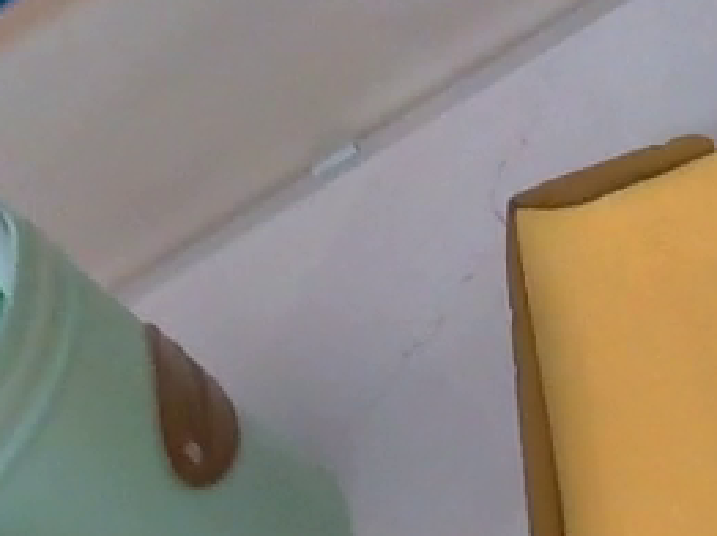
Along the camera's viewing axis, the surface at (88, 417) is 27.3 cm out.
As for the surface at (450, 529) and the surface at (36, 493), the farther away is the surface at (450, 529).
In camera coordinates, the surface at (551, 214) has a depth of 33.1 cm.
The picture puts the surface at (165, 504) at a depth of 29.2 cm.
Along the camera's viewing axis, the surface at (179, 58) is 49.4 cm out.
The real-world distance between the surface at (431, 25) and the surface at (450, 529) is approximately 25.0 cm.
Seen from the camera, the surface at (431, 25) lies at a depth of 50.2 cm.
